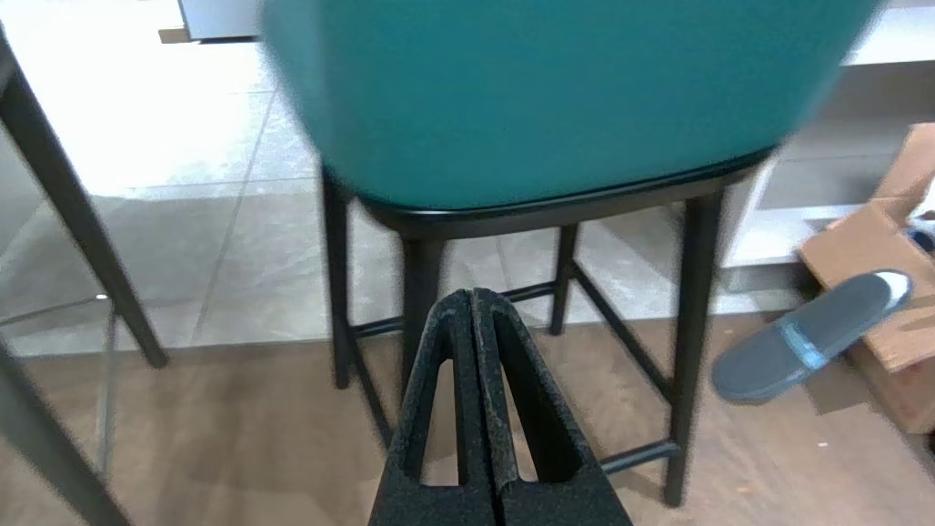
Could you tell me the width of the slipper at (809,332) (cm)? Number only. 9.6
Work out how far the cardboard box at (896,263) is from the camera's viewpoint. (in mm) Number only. 854
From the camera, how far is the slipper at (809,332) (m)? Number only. 0.871
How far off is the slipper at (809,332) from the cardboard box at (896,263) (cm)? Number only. 15.6
